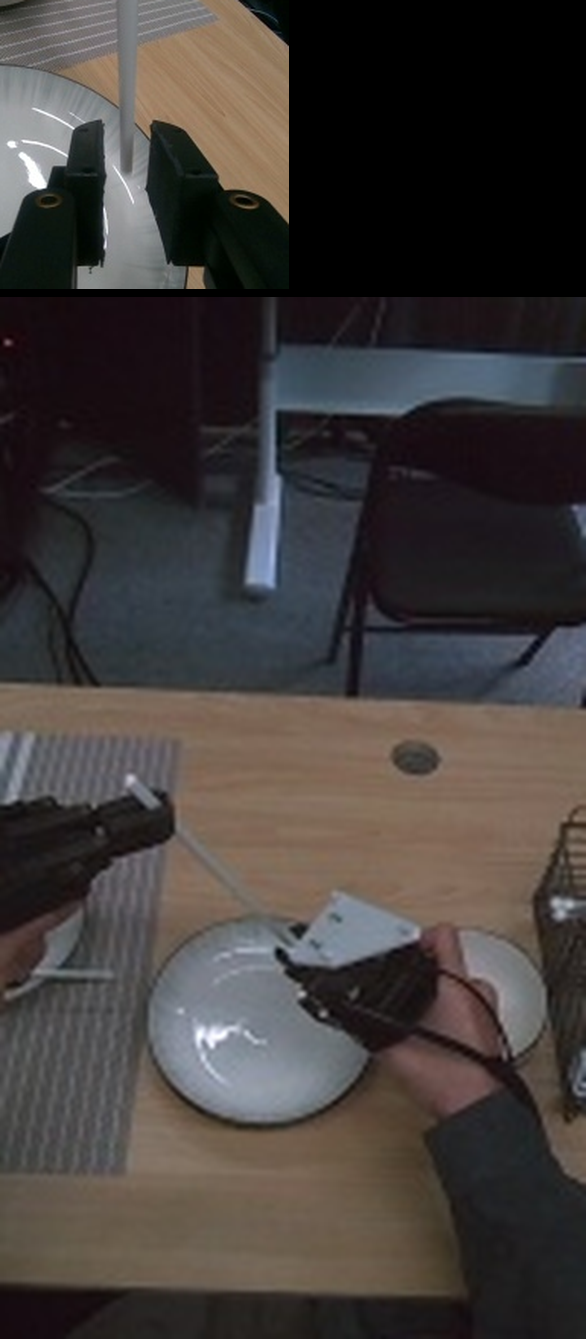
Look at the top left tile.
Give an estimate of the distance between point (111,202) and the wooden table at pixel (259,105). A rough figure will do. roughly 21 centimeters
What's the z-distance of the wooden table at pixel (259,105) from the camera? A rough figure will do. roughly 35 centimeters
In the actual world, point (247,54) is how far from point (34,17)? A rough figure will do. roughly 24 centimeters
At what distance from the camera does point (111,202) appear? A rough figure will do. roughly 20 centimeters
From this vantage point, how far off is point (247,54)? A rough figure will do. roughly 39 centimeters
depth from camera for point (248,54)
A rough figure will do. roughly 39 centimeters
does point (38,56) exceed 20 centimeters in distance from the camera yes
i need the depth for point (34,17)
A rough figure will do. roughly 28 centimeters
